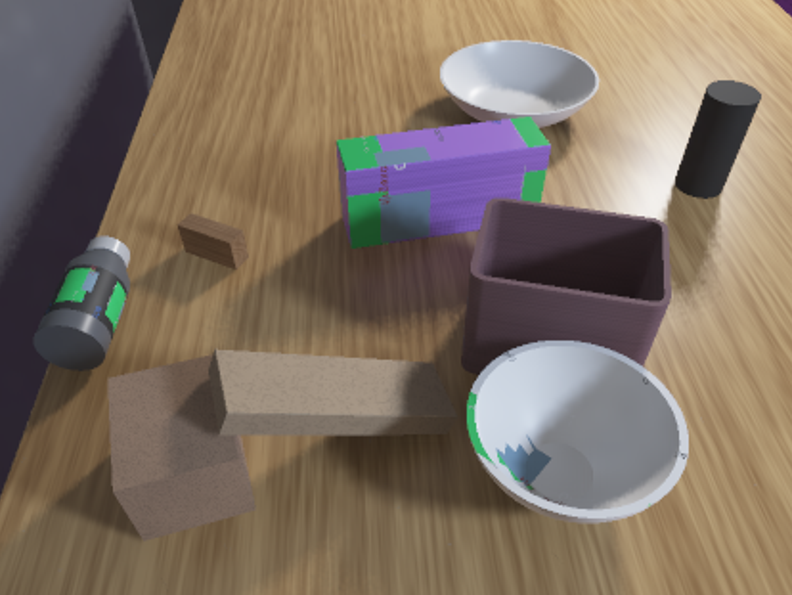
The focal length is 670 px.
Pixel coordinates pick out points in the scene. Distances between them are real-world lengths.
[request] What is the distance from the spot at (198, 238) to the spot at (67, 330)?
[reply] 13.2 cm.
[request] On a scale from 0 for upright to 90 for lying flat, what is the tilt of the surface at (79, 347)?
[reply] 0°.
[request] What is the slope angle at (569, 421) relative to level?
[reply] 47°.
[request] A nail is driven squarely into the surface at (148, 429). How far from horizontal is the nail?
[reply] 90°.
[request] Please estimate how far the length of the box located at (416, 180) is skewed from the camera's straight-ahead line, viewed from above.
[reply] 78°.
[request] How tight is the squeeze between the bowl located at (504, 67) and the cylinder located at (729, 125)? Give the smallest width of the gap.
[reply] 10.3 cm.
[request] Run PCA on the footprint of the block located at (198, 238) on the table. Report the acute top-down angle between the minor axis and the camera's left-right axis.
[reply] 63°.
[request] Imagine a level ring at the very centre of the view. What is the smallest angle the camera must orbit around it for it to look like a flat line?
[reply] 43°.
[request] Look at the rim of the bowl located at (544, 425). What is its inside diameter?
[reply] 11.0 cm.
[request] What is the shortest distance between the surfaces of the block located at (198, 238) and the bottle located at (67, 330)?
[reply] 4.1 cm.
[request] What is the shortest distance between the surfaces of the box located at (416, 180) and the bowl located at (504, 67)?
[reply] 6.7 cm.
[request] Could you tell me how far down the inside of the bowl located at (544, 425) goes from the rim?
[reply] 5.2 cm.
